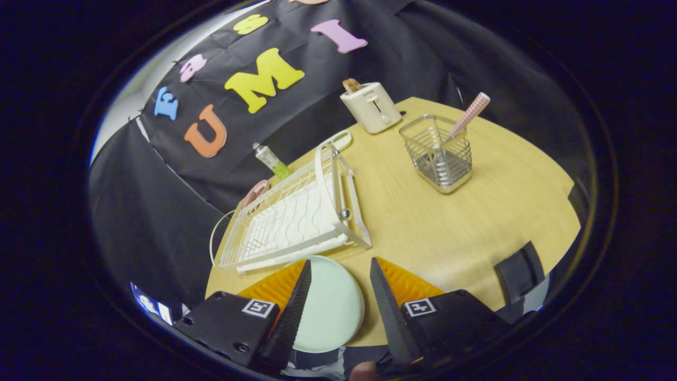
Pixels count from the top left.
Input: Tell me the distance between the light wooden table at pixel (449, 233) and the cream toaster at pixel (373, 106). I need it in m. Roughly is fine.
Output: 0.42
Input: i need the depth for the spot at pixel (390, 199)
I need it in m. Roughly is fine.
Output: 0.28
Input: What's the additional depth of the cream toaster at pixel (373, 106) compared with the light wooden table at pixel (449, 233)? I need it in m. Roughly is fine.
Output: 0.24
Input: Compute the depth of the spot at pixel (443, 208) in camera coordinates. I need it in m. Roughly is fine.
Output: 0.20
